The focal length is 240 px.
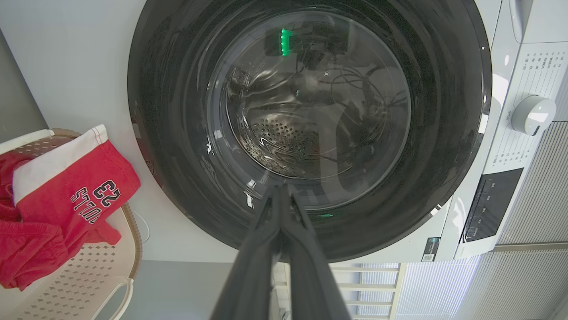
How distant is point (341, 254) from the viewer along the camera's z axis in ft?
1.309

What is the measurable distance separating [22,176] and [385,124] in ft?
1.529

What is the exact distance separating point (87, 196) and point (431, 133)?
0.465m

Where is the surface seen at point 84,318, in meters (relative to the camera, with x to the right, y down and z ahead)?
(-0.294, 0.234, 0.353)

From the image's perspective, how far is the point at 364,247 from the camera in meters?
0.389

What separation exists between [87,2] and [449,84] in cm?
44.3

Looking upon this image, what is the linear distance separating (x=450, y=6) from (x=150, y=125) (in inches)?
14.62

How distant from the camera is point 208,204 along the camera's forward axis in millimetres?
383

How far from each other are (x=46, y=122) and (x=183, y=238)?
301mm

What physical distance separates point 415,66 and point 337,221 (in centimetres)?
24.6

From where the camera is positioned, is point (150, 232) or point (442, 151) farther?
point (150, 232)

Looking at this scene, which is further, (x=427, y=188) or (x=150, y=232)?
(x=150, y=232)

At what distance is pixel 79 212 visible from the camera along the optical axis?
1.064 ft

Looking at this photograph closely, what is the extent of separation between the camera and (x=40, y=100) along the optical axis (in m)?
0.360

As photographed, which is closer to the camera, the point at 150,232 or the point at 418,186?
the point at 418,186

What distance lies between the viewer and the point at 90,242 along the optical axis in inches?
16.03

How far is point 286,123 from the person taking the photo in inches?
14.66

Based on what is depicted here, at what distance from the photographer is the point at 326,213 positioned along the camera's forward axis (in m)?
0.392

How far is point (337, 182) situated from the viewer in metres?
0.393

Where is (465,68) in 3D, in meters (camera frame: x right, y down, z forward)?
(0.196, -0.099, 0.250)

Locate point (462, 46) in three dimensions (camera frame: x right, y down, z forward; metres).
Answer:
(0.188, -0.120, 0.243)
